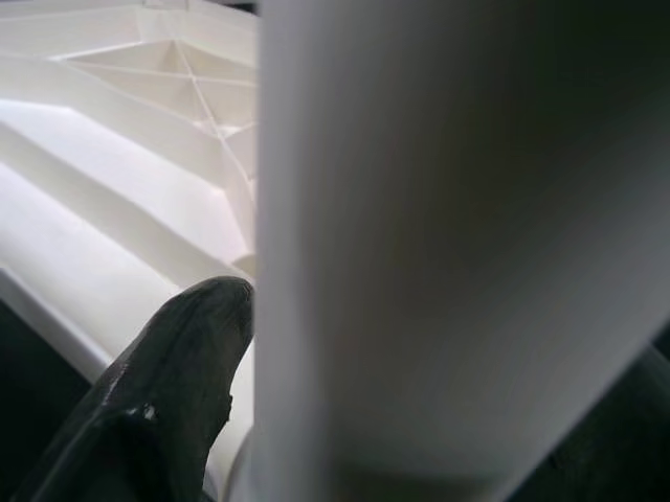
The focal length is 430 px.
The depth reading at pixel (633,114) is 8 cm.
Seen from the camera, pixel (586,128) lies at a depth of 8 cm.
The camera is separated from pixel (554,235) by 9 cm.
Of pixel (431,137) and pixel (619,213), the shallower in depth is pixel (431,137).
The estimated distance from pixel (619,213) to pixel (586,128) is 2 cm.
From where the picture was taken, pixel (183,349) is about 6 cm away.
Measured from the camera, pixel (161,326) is 7 cm away.
